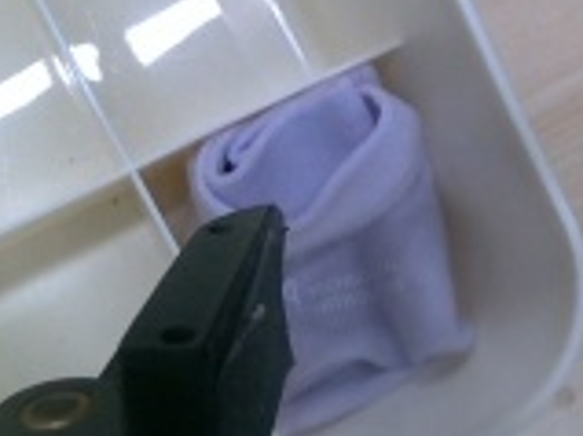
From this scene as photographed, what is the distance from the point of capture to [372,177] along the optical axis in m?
0.148

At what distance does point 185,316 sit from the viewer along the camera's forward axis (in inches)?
3.04

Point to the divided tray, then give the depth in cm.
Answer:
[496, 170], 14.3 cm

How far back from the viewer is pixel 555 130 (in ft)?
0.708

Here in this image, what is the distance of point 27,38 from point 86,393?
134 millimetres

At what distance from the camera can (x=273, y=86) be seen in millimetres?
198

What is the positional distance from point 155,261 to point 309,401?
5.0 centimetres

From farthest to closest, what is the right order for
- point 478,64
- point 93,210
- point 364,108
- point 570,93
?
point 570,93
point 93,210
point 364,108
point 478,64

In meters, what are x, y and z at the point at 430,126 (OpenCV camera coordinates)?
(0.029, -0.019, 0.160)

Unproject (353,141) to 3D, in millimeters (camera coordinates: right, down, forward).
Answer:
(12, -15, 152)

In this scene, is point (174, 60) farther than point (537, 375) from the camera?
Yes

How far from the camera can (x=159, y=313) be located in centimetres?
7.8

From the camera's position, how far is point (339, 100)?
6.00 inches

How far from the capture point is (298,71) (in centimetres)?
20.0

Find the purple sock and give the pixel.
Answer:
[350,247]

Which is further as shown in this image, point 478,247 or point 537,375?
point 478,247

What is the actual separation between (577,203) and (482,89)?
9.8 cm

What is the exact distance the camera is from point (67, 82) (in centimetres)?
18.8

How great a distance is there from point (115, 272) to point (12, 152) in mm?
35
